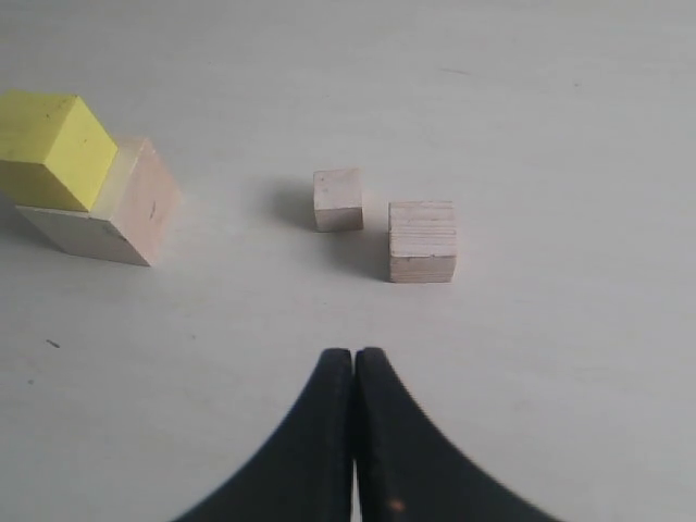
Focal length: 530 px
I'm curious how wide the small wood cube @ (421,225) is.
1.9 in
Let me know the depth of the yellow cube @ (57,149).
14.3 in
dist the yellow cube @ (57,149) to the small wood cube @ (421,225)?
10.3 in
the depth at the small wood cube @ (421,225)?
16.1 in
